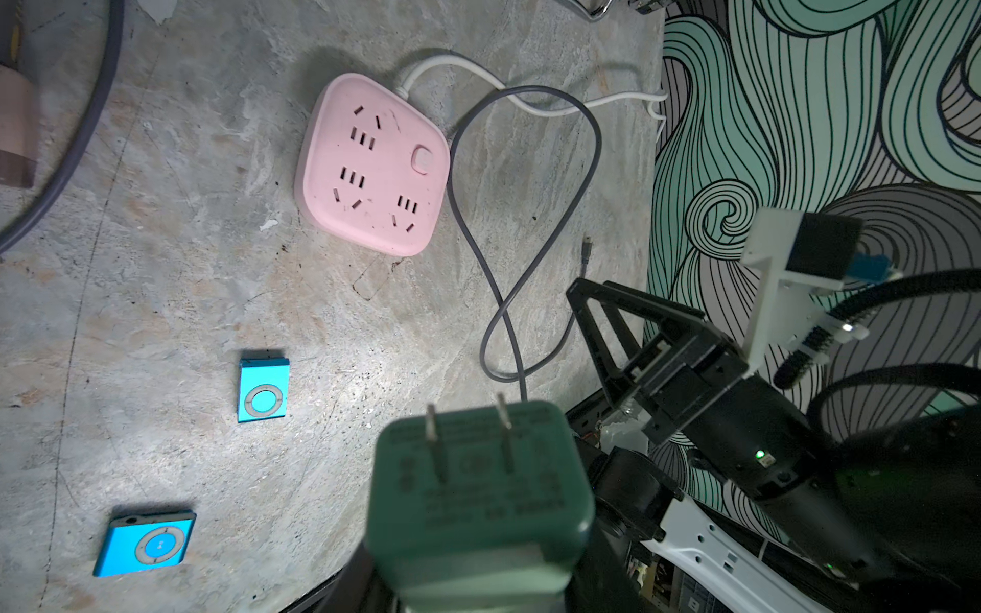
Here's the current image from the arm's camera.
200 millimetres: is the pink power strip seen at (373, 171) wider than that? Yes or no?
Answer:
No.
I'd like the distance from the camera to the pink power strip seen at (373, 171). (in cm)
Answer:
23.5 centimetres.
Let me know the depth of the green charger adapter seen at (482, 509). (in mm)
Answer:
63 millimetres.
